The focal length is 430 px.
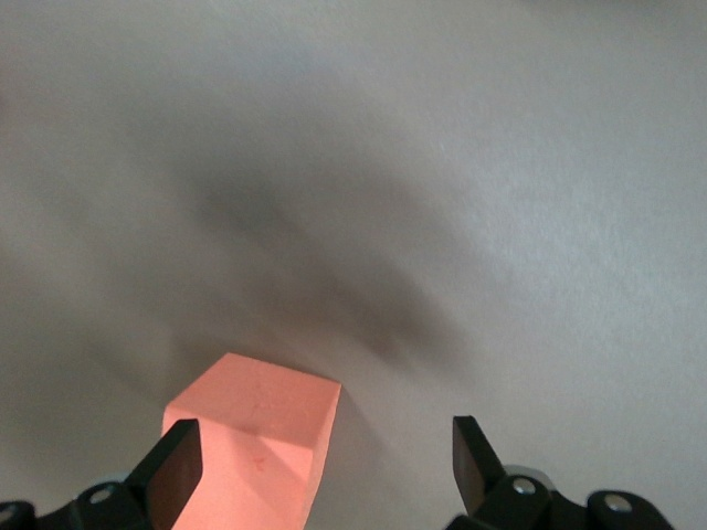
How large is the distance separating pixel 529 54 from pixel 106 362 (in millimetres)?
259

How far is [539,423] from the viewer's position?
20.2 cm

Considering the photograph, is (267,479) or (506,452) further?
(506,452)

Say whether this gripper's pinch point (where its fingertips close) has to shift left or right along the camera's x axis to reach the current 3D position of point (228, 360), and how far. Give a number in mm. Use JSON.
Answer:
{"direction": "left", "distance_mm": 53}

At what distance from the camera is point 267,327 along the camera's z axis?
0.215 metres

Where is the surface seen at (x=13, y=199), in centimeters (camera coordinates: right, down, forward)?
(-18.3, -3.6, 22.6)

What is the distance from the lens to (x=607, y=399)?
19.5cm

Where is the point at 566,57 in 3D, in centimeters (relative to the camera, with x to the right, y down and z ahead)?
(8.6, -8.6, 17.4)

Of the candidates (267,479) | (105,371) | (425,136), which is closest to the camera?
(267,479)

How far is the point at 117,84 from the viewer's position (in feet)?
0.675

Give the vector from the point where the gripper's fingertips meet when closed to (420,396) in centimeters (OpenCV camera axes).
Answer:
(4.2, 0.4, 4.5)

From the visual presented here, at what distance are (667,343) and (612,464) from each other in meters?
0.063

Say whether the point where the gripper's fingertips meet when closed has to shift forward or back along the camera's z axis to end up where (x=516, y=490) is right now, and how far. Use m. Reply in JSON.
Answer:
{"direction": "back", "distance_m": 0.062}

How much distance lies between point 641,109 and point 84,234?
10.56 inches

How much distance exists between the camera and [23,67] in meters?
0.211

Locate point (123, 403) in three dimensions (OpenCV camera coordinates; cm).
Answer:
(-13.0, 7.7, 23.7)

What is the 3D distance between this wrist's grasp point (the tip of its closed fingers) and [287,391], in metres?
0.039

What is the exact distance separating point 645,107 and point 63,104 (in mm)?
268

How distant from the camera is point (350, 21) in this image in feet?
0.606

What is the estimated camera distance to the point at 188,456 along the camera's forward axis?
0.453ft

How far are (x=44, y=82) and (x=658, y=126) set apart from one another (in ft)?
0.931

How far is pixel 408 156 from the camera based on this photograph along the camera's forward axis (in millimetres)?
190

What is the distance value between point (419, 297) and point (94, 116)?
18.3 cm

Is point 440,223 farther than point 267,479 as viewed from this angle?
Yes

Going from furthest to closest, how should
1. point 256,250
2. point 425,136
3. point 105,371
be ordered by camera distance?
1. point 105,371
2. point 256,250
3. point 425,136

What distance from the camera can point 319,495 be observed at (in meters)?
0.227

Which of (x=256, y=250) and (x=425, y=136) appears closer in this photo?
(x=425, y=136)
